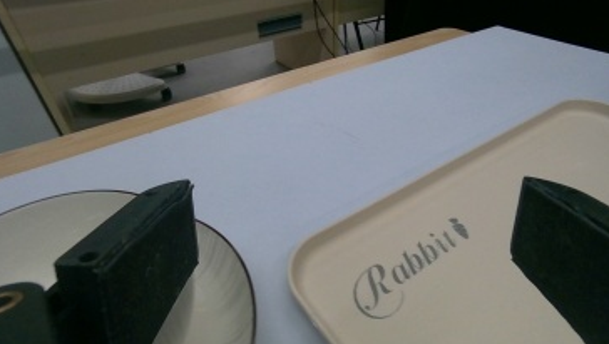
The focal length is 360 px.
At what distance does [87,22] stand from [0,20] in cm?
20.7

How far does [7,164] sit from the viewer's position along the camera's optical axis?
0.38 meters

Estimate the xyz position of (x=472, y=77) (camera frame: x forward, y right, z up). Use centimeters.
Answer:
(45.7, 21.6, 12.1)

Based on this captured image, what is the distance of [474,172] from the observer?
295 millimetres

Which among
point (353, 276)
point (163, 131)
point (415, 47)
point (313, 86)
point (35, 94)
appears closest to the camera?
point (353, 276)

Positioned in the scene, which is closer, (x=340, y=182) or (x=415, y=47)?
(x=340, y=182)

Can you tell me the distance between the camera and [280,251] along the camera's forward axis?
0.24m

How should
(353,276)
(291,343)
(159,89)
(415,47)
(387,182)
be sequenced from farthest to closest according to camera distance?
(159,89), (415,47), (387,182), (353,276), (291,343)

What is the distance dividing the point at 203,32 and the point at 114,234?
1.41 meters

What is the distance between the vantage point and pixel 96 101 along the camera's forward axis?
1.66 metres

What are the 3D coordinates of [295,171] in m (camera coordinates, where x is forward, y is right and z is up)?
(0.312, -0.007, 0.001)

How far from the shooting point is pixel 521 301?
20.0 centimetres

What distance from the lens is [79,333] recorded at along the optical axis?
6.2 cm

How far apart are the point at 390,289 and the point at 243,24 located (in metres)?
1.38

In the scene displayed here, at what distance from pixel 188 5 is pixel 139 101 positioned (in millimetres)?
705

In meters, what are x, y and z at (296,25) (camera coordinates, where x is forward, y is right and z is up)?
(1.529, -0.030, 0.618)

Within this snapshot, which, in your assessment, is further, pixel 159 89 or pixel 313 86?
pixel 159 89

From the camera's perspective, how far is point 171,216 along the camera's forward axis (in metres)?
0.08

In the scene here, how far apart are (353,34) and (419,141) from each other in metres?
1.65

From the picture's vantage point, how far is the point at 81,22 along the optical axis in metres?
1.11

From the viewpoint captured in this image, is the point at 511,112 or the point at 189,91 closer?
the point at 511,112

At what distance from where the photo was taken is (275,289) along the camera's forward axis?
21.7cm

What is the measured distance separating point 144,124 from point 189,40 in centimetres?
100.8
